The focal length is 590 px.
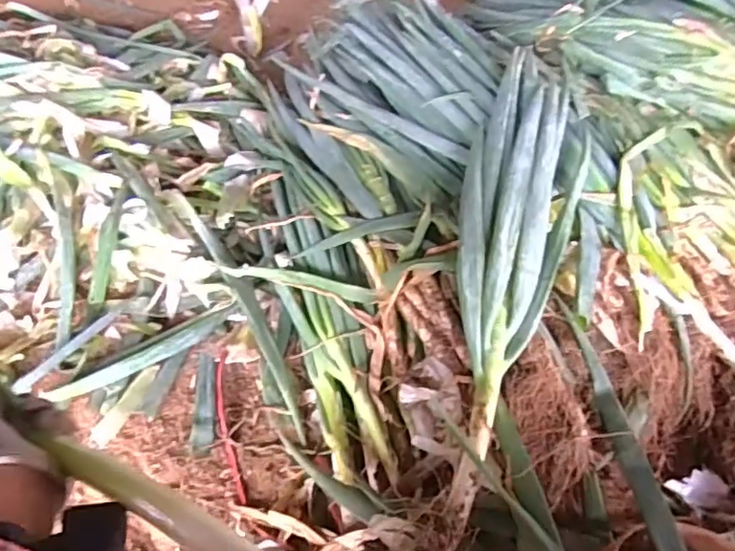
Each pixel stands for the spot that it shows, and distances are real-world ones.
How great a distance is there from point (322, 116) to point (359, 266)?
13.24 inches

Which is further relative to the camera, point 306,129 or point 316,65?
point 316,65

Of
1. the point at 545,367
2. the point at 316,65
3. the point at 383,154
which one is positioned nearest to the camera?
the point at 545,367

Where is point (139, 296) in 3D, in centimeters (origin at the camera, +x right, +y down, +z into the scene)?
(-41.4, 3.7, 107.1)

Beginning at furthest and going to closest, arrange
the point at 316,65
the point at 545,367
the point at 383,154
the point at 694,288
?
the point at 316,65 > the point at 383,154 > the point at 694,288 > the point at 545,367

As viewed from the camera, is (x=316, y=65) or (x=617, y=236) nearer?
(x=617, y=236)

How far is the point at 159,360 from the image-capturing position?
37.93 inches

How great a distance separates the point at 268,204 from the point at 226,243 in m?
0.121

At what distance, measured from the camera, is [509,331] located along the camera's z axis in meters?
0.778

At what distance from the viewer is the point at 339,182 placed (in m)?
1.042

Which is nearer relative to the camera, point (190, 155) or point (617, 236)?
point (617, 236)

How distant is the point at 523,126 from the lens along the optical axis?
927 mm

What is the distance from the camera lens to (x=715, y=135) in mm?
1009

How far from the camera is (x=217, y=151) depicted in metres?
1.366

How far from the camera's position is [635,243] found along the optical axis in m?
0.881

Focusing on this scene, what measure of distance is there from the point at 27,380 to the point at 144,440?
21.7cm

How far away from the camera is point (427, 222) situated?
90.4 cm

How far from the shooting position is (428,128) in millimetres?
1017

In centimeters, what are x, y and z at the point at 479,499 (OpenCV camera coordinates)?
(14.2, 28.3, 74.4)

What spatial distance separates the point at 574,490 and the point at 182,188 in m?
0.911

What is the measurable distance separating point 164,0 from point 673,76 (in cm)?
171.4

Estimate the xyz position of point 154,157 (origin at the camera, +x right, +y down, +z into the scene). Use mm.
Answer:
(-478, -265, 1326)

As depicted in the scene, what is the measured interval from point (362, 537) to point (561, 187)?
0.590 m
